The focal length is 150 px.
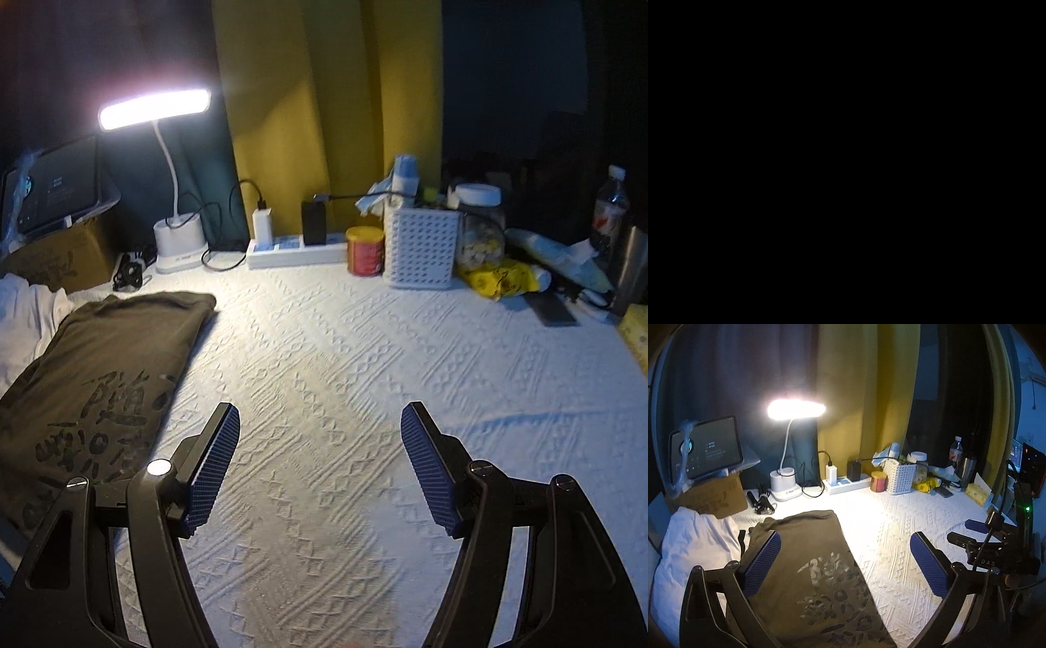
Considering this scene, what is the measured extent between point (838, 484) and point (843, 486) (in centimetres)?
2.1

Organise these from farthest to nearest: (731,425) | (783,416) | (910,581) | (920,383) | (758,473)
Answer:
(920,383)
(758,473)
(731,425)
(783,416)
(910,581)

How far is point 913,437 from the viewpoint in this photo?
86.7 cm

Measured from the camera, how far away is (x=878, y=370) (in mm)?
422

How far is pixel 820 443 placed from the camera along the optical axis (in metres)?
0.500

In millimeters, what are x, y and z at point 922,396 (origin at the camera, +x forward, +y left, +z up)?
(798, -515, 621)

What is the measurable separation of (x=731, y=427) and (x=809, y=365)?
11.74 inches

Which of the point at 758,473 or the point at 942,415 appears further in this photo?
the point at 942,415

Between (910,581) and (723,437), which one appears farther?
(723,437)

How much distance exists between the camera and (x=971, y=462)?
1.706 ft

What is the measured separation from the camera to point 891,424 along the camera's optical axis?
1.625 feet

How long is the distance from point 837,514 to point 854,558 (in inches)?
6.12

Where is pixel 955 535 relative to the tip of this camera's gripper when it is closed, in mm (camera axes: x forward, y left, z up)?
(54, -171, -37)

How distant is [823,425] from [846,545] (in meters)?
0.367

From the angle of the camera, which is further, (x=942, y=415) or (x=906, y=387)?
(x=942, y=415)

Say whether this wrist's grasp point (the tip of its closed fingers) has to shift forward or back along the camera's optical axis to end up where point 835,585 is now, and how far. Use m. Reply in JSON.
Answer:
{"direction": "forward", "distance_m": 0.104}

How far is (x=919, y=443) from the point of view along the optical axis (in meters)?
0.887

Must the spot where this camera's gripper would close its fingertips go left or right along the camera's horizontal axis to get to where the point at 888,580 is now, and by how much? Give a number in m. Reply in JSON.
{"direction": "right", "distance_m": 0.085}

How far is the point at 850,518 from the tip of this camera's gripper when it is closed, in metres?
0.300

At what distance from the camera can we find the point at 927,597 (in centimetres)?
21.1

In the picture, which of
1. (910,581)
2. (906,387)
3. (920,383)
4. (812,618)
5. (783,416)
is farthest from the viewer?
(920,383)

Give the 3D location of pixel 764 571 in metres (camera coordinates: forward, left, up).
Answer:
(0.077, 0.052, -0.052)

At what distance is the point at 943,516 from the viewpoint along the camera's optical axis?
42.8 centimetres

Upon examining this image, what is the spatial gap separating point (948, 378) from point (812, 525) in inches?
50.20

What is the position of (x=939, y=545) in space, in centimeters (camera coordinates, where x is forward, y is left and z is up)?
(32.8, -24.7, -14.7)

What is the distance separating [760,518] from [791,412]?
29.0 centimetres

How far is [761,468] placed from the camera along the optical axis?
1.545ft
